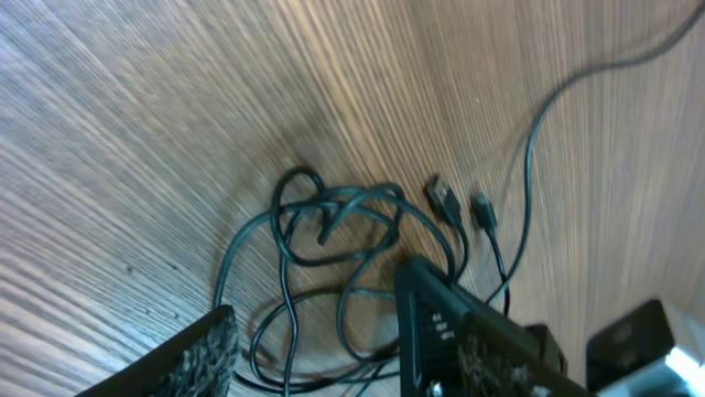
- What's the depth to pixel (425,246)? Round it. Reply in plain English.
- From the look of it, pixel (425,246) is 8 inches from the camera.
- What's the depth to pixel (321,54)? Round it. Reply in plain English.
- From the look of it, pixel (321,54) is 5 inches from the camera.
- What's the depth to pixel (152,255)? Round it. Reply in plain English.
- From the look of it, pixel (152,255) is 6 inches from the camera.
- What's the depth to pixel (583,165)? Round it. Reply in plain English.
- From the look of it, pixel (583,165) is 10 inches from the camera.
